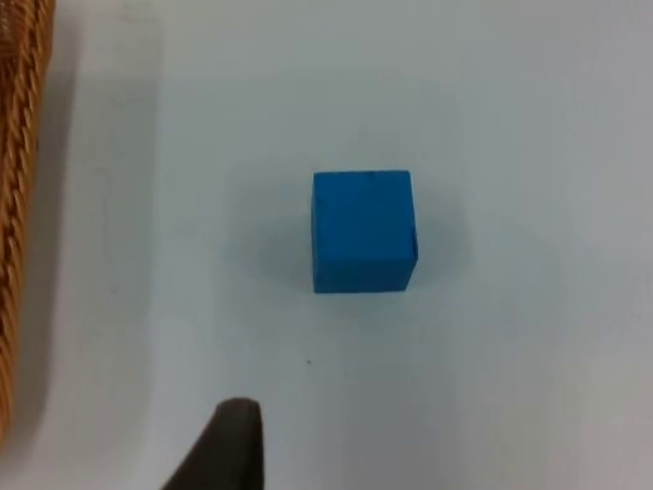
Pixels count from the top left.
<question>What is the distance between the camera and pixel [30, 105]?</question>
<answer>38.9 centimetres</answer>
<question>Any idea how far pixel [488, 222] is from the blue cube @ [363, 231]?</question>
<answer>9.8 centimetres</answer>
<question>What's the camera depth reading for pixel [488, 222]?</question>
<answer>44.1 centimetres</answer>
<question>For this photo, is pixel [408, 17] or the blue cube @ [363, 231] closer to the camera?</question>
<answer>the blue cube @ [363, 231]</answer>
